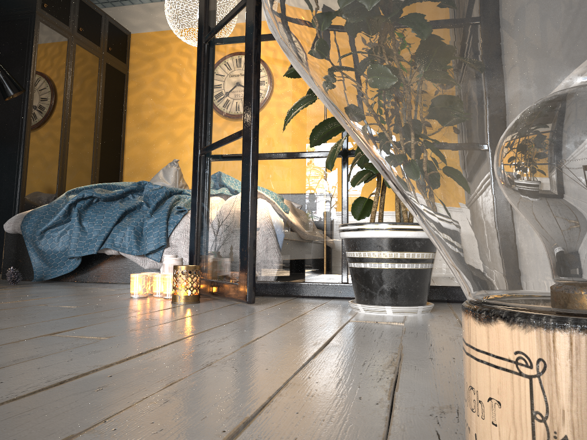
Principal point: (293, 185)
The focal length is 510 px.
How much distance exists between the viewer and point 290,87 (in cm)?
237

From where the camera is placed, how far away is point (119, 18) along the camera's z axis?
580 cm

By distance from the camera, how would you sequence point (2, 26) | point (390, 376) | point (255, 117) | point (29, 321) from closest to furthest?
point (390, 376)
point (29, 321)
point (255, 117)
point (2, 26)

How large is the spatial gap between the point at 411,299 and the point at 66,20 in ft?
14.2

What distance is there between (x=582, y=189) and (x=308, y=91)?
1786 mm

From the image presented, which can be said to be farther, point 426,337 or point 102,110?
point 102,110

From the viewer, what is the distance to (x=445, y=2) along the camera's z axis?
0.22 metres

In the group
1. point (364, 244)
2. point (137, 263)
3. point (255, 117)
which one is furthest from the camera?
point (137, 263)

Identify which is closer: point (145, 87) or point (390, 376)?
point (390, 376)

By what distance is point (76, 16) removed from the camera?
4780 millimetres

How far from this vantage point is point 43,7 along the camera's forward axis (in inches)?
171

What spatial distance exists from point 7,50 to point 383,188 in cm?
385

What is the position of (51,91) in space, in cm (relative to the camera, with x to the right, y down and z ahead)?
(-211, -82, 443)

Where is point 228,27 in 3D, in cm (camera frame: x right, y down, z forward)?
(-28, -69, 222)

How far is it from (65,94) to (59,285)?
242 cm

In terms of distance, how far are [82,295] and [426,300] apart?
143 cm

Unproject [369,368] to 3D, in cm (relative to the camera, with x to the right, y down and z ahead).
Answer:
(13, 31, 86)

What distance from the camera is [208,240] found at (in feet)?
7.27

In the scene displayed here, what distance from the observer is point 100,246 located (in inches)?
113

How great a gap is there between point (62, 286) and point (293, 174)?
144 centimetres

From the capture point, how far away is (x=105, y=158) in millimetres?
5186

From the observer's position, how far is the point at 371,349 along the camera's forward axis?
104 cm

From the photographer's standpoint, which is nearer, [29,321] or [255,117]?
[29,321]
